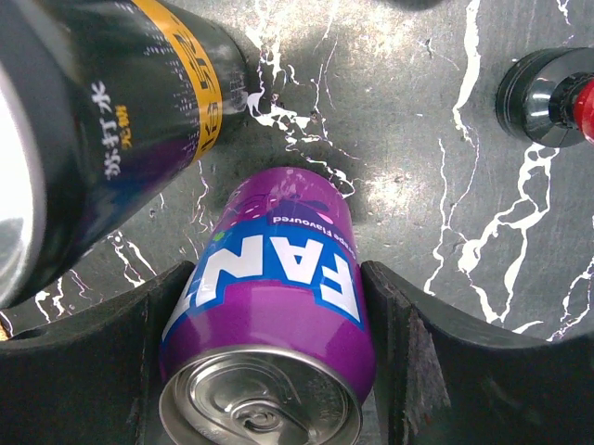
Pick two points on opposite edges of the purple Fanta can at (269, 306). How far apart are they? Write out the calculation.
True span ≈ 5.5 cm
Endpoints: (176, 306), (364, 306)
Span in the image = 364 − 176 = 188 px
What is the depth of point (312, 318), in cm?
9.2
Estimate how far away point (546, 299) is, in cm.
21.3
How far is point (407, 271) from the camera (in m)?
0.209
